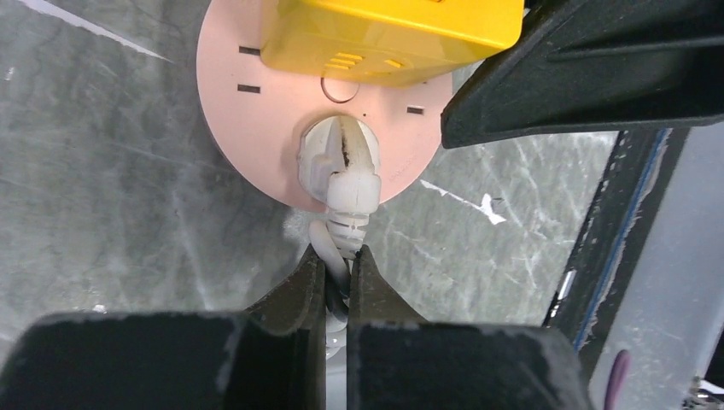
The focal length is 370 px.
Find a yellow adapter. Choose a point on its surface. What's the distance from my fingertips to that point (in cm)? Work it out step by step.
Where the fingertips would meet: at (345, 250), depth ~ 14.9 cm
Yellow adapter: at (388, 43), depth ~ 9.5 cm
Ahead = object depth - fingertip depth = 9.5 - 14.9 = -5.4 cm
Right of the fingertips ~ 1.3 cm
Down from the fingertips ~ -6.0 cm
Total distance = sqrt(ahead**2 + right**2 + down**2) = sqrt((-5.4)**2 + 1.3**2 + (-6.0)**2) = 8.2 cm
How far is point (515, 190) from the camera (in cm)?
26.2
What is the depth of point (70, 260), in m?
0.137
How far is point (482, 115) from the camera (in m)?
0.107
